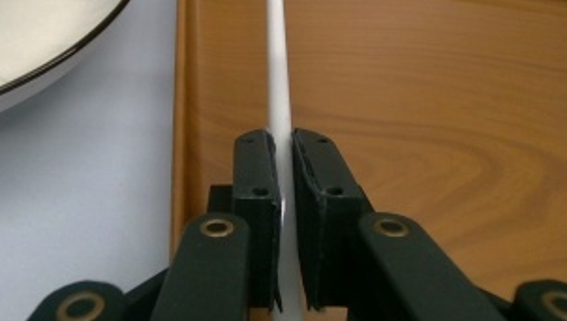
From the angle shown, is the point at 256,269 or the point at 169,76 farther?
the point at 169,76

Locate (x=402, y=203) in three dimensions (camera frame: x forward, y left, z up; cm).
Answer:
(13.9, -3.8, -1.4)

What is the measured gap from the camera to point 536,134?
18.0 centimetres

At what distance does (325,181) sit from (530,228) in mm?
104

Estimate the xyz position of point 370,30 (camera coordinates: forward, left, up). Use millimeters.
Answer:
(188, -39, 59)

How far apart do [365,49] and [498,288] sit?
0.103 meters

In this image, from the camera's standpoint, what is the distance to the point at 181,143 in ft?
0.370

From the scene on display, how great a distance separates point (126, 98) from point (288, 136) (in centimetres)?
6.2

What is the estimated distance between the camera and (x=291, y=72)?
0.518ft

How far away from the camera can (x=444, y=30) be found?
0.205m

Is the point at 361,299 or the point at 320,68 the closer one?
the point at 361,299

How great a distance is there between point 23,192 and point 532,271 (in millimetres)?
157

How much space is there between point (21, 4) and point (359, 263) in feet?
0.466

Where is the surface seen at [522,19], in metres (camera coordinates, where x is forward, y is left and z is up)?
(0.235, -0.131, 0.078)

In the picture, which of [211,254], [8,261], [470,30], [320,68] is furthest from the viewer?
[470,30]

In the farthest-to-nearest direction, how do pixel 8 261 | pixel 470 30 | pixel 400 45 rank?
pixel 470 30
pixel 400 45
pixel 8 261

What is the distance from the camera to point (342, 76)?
0.541ft

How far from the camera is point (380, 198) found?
0.138 metres

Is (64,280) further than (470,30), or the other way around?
(470,30)

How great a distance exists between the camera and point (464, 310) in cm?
5.6

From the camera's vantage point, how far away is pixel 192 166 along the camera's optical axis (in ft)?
0.398

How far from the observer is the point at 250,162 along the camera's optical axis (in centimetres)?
8.8
